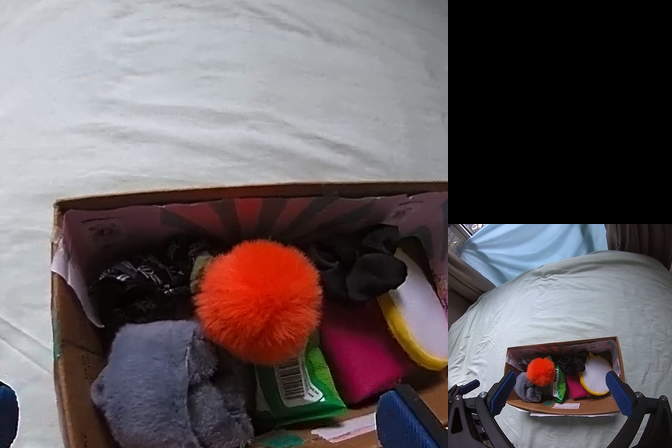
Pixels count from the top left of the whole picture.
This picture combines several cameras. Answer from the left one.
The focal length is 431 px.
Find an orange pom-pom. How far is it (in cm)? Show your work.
Location: (258, 300)
Edges: (196, 285), (321, 317)
Span in the image = √((321 - 196)² + (317 - 285)²) = 129 px
True span ≈ 7.5 cm
Depth = focal length · true span / span in the image = 431 · 7.5 / 129 = 25.1 cm
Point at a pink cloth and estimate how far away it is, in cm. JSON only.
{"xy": [358, 357], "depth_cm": 29.3}
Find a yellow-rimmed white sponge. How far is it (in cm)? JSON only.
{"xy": [418, 318], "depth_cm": 29.2}
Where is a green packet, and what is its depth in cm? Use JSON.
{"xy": [296, 387], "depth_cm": 27.0}
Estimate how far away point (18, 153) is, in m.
0.367
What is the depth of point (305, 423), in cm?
29.0
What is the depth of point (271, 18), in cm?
45.1
